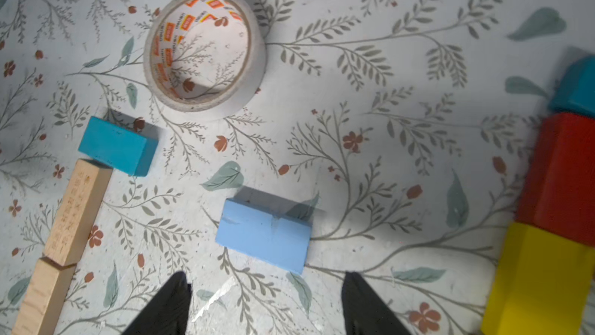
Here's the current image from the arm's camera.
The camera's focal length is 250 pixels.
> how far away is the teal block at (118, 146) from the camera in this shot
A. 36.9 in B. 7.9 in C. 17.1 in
B
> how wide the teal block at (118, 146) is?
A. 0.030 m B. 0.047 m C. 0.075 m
A
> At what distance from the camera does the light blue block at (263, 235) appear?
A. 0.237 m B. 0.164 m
B
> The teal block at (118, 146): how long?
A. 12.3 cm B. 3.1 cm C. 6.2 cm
C
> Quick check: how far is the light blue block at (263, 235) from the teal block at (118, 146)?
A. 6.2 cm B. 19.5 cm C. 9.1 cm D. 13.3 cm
D
